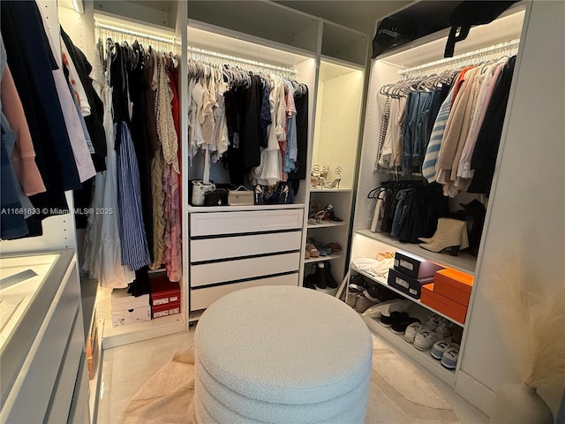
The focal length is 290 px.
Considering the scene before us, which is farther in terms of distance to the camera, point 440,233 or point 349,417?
point 440,233

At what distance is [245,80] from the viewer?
198cm

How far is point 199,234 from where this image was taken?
1941 millimetres

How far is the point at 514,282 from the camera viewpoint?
4.29ft

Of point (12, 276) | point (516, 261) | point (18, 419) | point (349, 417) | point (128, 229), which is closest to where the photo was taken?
point (18, 419)

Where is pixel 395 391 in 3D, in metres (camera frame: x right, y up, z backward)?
(0.63, -1.00, -1.62)

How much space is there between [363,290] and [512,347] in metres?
1.14

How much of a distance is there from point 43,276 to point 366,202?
205cm

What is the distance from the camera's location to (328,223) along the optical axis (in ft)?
8.32

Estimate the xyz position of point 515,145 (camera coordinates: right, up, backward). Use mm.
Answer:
(1087, 311, -1358)

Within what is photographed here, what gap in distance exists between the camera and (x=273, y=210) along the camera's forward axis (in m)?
2.19

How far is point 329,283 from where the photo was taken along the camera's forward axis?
2.68 metres

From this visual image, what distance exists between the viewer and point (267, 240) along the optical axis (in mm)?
2207

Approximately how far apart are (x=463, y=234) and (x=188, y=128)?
6.09 ft

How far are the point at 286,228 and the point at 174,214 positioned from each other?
0.83m

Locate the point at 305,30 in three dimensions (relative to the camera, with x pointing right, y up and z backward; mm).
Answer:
(174, 1404, -2250)

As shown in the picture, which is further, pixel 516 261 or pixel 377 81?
pixel 377 81

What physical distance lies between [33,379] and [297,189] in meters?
1.96

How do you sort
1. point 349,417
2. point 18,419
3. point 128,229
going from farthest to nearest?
point 128,229, point 349,417, point 18,419

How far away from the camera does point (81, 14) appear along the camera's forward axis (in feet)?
5.53

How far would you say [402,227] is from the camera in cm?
205

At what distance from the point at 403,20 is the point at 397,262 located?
162 cm

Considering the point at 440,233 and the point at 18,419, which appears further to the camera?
the point at 440,233
